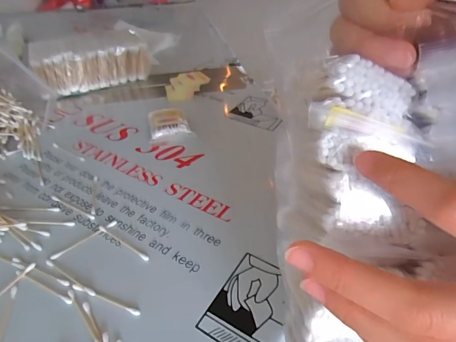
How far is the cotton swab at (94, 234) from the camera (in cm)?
35.4
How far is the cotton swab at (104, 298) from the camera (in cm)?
29.8
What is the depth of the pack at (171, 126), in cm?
51.9
